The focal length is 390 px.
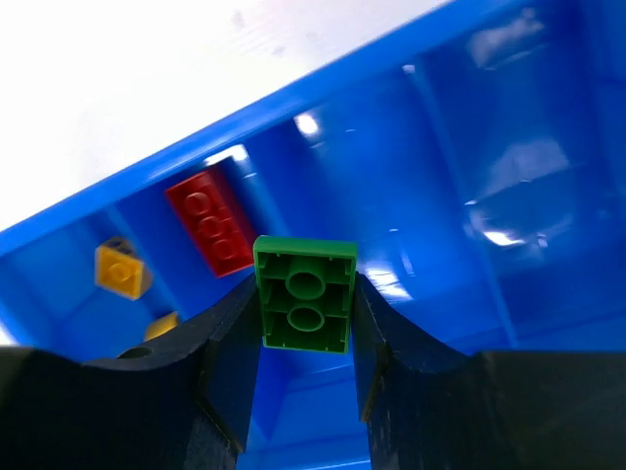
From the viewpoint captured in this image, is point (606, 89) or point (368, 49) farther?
point (606, 89)

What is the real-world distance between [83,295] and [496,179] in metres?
0.268

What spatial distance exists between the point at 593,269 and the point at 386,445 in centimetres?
22.2

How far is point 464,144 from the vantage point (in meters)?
0.210

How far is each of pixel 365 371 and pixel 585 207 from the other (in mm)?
188

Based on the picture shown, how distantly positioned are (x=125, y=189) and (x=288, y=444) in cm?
18.0

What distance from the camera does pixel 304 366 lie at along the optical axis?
0.954 ft

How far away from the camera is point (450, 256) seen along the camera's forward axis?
0.781ft

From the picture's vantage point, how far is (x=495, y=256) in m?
0.233

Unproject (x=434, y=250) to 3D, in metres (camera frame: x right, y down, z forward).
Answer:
(0.075, 0.009, 0.239)

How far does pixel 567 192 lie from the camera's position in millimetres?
210

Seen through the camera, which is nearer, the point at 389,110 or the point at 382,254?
the point at 389,110

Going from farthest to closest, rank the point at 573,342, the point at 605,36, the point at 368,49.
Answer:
the point at 573,342
the point at 605,36
the point at 368,49

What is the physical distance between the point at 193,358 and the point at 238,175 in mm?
177

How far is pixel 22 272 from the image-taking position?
0.745 ft

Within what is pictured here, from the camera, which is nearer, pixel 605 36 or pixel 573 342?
pixel 605 36

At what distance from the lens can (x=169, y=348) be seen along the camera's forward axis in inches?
3.11

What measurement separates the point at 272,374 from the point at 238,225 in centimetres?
11.6

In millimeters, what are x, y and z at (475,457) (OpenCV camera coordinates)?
(15, 21, 36)

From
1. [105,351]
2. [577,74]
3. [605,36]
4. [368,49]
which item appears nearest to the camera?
[368,49]

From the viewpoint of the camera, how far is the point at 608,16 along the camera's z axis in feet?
0.520

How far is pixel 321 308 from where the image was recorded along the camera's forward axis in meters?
0.131

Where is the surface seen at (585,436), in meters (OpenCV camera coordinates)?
(0.021, 0.016, 0.029)
